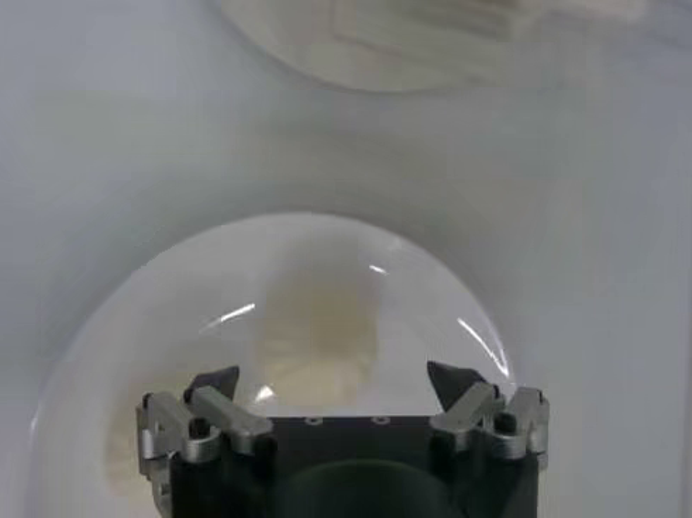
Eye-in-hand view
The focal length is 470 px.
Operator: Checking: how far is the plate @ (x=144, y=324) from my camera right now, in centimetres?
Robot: 26 centimetres.
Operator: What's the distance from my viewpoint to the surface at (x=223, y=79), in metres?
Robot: The surface at (x=223, y=79) sits about 0.30 metres away.
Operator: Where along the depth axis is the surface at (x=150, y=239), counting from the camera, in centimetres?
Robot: Maybe 28 centimetres.
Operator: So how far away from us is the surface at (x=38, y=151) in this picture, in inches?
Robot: Somewhere near 10 inches.
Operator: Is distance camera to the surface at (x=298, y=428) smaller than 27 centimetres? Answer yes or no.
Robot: yes
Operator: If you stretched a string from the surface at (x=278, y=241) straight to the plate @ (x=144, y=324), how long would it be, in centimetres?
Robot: Roughly 9 centimetres.
